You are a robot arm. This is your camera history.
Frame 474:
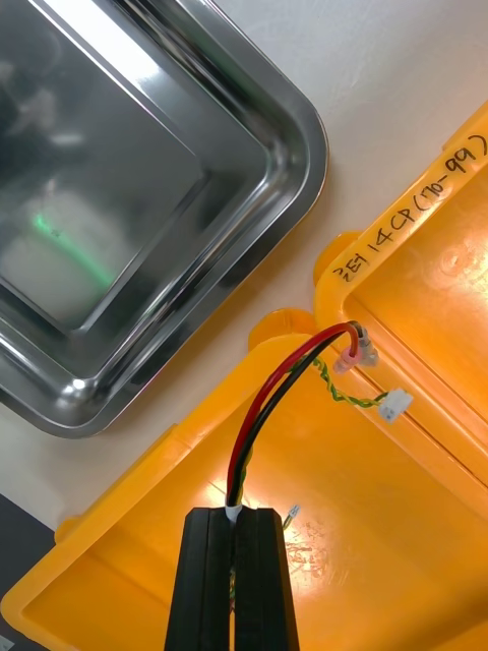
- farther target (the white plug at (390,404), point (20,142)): point (20,142)
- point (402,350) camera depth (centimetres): 25
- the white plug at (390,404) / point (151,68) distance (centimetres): 21
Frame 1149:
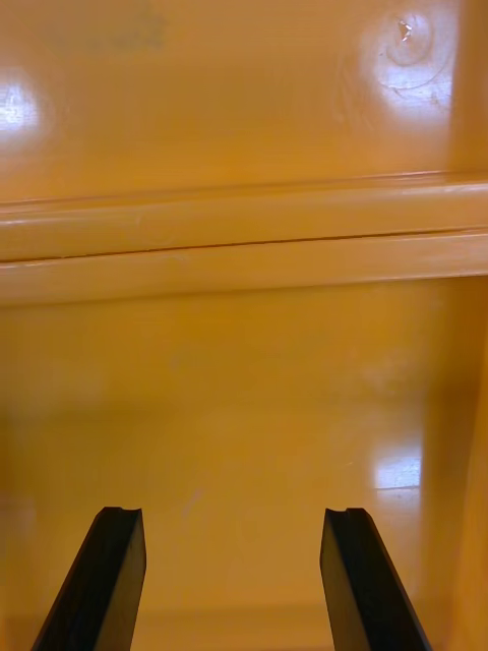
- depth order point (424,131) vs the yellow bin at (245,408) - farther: yellow bin at (245,408)
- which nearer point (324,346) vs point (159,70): point (159,70)
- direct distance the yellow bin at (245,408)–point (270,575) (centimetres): 12
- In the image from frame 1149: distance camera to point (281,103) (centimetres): 18
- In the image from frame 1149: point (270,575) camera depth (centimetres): 26
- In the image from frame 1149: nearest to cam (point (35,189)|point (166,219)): point (166,219)
